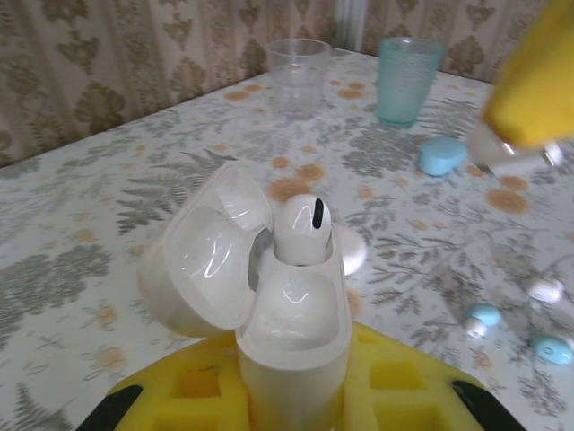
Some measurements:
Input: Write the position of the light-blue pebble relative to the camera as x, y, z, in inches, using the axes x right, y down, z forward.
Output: (6.4, -2.5, 14.6)
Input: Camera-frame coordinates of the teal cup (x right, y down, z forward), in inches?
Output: (5.8, -6.6, 16.9)
